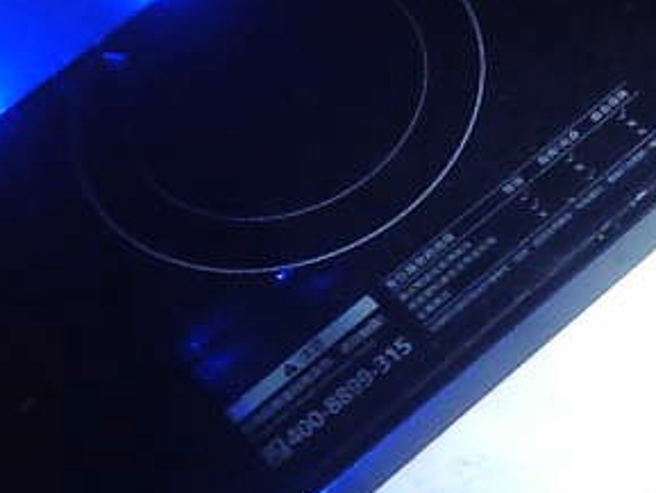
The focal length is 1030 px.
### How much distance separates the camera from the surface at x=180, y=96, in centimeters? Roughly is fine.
41 centimeters

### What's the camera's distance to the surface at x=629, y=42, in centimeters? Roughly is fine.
37 centimeters

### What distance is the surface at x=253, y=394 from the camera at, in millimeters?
338 millimeters

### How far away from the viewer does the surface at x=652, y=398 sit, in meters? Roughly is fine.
0.37 meters

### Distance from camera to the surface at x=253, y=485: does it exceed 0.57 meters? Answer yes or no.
no

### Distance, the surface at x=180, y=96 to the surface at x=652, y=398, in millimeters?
212 millimeters

